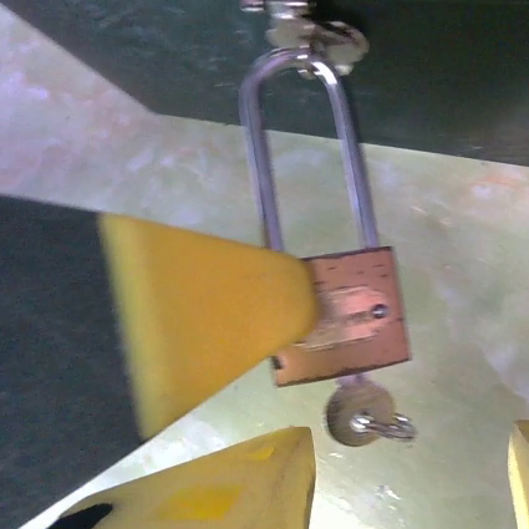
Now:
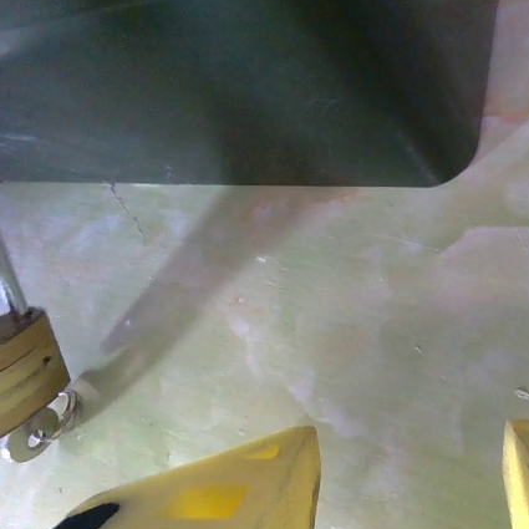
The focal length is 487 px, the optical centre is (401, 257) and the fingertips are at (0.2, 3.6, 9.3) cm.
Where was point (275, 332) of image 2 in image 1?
[480, 305]
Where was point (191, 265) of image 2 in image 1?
[397, 221]
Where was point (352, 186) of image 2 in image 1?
out of view
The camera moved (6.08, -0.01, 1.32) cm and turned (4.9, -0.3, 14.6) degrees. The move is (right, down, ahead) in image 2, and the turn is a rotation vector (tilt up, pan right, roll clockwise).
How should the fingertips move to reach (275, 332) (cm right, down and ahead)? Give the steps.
In image 1: (480, 305)
Lens distortion: small
With the camera's turn undone = (480, 305) rotated by (-4.9, 0.3, -14.6) degrees = (498, 325)
Parallax in x = 498 - 275 = 223 px
Pixels from centre = 498 - 401 = 97 px
Depth = (focal length · move right - pixels from centre · move ahead) / parallax = (487 · 6.08 - 97 · 1.32) / 223 = (2960.96 - 128.04) / 223 = 2832.92 / 223 = 12.7 cm
Right of the camera = (x - centre x) · depth / focal length = (275 - 401) · 12.7 / 487 = -3.3 cm
Down from the camera = (y - centre y) · depth / focal length = (332 - 257) · 12.7 / 487 = 2.0 cm
From the fingertips = (right, down, depth) - fingertips = (-3.3, 2.0, 12.7) - (0.2, 3.6, 9.3) = (-3.5, -1.6, 3.4) cm
Would closing now pinch that exact spot? no
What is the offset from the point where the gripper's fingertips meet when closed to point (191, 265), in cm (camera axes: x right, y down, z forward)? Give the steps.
In image 1: (397, 221)
Lens distortion: small
With the camera's turn undone = (397, 221) rotated by (-4.9, 0.3, -14.6) degrees = (396, 264)
Parallax in x = 396 - 191 = 205 px
Pixels from centre = 396 - 401 = -5 px
Depth = (focal length · move right - pixels from centre · move ahead) / parallax = (487 · 6.08 - (-5) · 1.32) / 205 = (2960.96 - (-6.6)) / 205 = 2967.56 / 205 = 14.5 cm
Right of the camera = (x - centre x) · depth / focal length = (191 - 401) · 14.5 / 487 = -6.3 cm
Down from the camera = (y - centre y) · depth / focal length = (265 - 257) · 14.5 / 487 = 0.2 cm
From the fingertips = (right, down, depth) - fingertips = (-6.3, 0.2, 14.5) - (0.2, 3.6, 9.3) = (-6.5, -3.4, 5.2) cm
Would closing now pinch that exact spot? no
